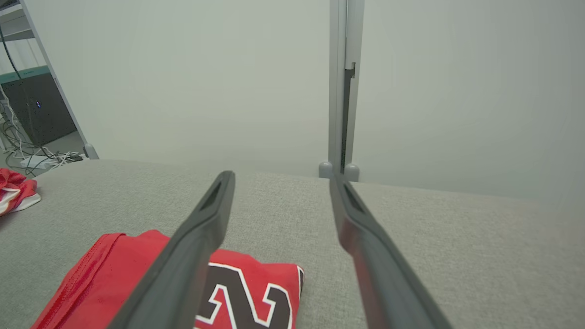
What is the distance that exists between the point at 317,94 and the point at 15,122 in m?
2.15

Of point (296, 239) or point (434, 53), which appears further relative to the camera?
point (434, 53)

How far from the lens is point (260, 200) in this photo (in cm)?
33.9

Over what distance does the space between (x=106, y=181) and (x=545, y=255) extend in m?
0.63

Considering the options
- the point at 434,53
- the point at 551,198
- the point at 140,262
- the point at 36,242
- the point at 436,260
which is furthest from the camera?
the point at 551,198

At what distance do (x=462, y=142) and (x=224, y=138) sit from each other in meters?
0.62

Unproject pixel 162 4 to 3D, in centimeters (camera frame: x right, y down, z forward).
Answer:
(-32.8, -40.6, 58.8)

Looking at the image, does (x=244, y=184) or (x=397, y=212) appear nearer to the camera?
(x=397, y=212)

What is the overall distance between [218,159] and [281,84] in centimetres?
33.7

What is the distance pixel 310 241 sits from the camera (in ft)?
0.87

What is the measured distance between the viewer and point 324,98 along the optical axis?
1.943ft

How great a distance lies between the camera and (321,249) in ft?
0.83

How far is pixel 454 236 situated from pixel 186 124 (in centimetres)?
73.9

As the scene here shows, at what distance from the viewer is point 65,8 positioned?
26.30 inches

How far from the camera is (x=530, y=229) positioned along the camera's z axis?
0.27m

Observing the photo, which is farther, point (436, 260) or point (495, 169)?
point (495, 169)

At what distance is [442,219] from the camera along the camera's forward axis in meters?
0.29

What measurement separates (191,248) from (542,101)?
2.200 feet

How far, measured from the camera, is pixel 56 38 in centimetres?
73.0

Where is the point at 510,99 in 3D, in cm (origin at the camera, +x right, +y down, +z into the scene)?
(43.6, -13.1, 47.9)

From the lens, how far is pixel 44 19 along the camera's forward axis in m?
0.71

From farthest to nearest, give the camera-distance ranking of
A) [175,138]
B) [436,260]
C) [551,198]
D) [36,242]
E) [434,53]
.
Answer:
[175,138] > [551,198] > [434,53] > [36,242] > [436,260]

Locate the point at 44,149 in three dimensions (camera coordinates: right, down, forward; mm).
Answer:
(-1616, -95, 1455)
